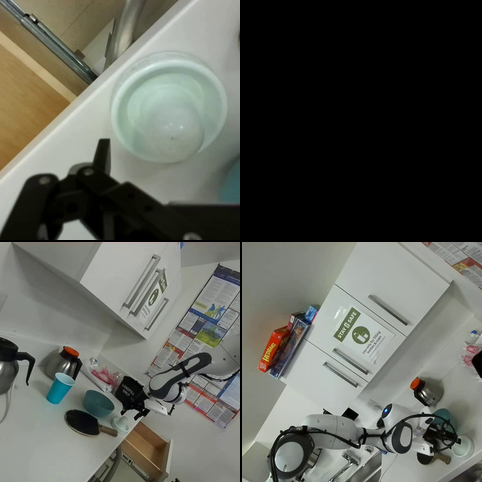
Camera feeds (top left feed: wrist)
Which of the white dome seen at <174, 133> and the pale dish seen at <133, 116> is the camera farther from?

pale dish

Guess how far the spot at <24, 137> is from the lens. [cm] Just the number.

44.8

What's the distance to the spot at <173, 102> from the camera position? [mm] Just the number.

197

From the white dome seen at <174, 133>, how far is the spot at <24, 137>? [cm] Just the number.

34.2

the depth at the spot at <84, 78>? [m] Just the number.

0.389

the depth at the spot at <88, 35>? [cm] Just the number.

92.9

